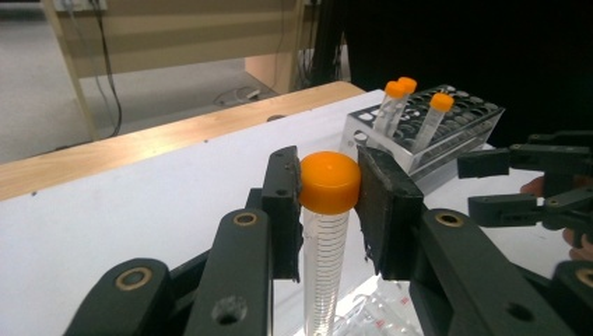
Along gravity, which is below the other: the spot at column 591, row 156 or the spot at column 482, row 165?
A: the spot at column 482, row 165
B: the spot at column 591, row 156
A
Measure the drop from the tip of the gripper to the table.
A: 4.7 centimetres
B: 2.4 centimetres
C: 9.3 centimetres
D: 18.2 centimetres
D
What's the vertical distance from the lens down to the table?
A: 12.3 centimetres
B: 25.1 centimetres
B
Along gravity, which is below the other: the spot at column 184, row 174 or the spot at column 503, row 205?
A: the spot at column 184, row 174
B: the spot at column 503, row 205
A
